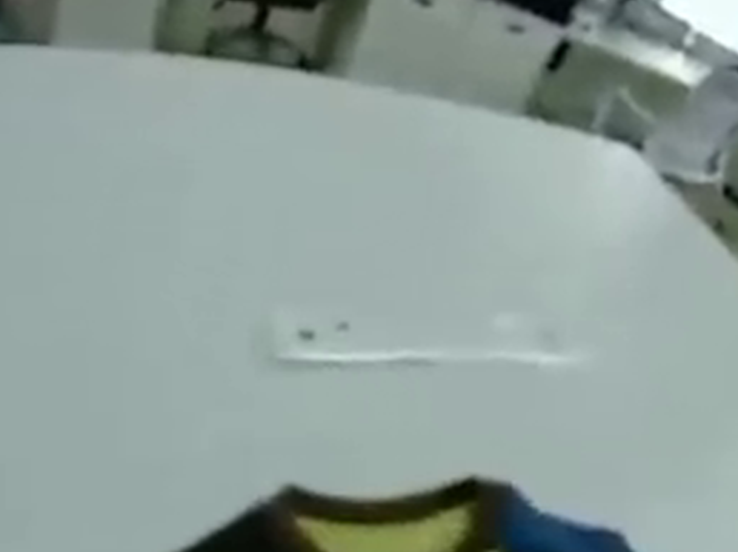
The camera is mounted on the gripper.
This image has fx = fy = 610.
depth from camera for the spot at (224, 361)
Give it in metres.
0.431

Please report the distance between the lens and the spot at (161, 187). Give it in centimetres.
58.9

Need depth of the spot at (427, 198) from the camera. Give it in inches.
27.8

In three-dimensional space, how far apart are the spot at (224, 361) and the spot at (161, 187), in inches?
9.5

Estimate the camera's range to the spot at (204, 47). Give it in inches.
115.6

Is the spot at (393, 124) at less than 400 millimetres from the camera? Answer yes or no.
no

